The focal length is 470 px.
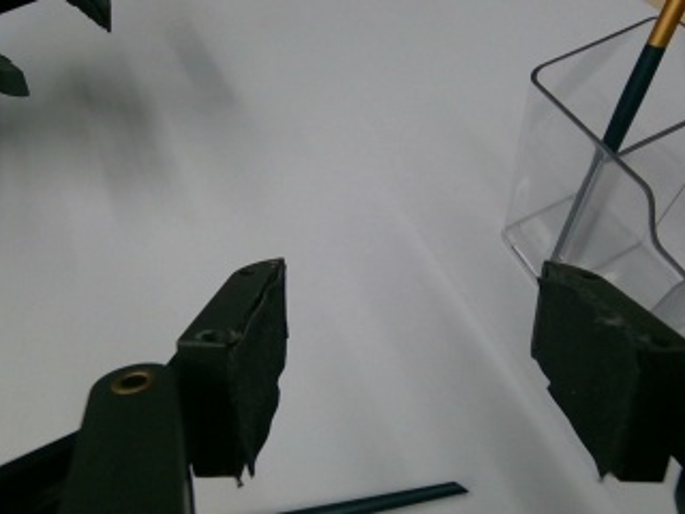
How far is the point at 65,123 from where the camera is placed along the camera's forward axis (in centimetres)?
36.3

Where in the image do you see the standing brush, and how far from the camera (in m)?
[636, 86], 0.170 m

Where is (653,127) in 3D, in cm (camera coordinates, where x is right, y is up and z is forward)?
(13.0, 5.4, 18.6)

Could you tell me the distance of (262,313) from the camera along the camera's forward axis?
8.2 cm

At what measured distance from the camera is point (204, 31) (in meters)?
0.395

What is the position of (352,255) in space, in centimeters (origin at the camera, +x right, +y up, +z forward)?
(0.6, 0.1, 25.5)

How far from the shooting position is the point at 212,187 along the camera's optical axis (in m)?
0.302

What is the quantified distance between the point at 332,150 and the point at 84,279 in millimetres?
168

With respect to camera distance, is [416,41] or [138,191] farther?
[416,41]

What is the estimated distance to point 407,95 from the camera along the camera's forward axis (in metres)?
0.313

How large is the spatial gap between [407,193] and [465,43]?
14.1 centimetres

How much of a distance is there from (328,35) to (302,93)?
0.066 m

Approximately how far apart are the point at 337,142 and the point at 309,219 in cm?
6.2

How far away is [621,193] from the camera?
0.457 feet

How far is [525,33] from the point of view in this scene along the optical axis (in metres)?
0.324

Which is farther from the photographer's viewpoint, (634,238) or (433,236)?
(433,236)

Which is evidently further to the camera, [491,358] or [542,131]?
[491,358]

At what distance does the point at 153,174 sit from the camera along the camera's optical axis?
1.045 ft
